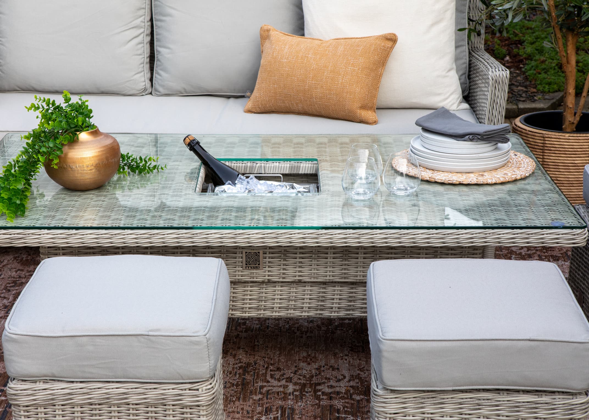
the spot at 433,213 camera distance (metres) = 2.2
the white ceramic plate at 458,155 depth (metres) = 2.4
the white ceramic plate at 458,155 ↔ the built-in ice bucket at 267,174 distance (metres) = 0.5
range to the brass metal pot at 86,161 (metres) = 2.3
